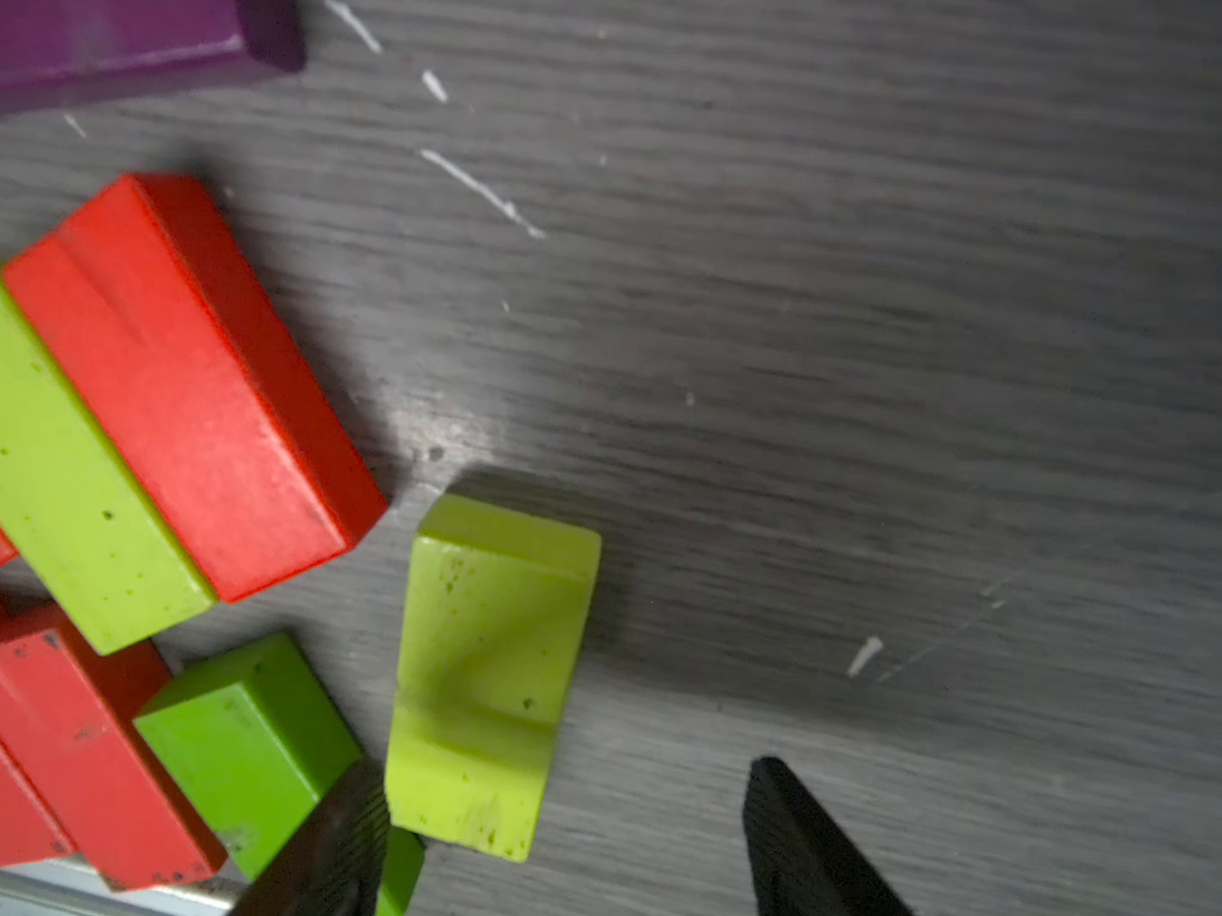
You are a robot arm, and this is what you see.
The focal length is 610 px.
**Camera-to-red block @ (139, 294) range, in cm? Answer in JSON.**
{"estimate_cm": 8.7}

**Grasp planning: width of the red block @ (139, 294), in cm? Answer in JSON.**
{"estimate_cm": 3.1}

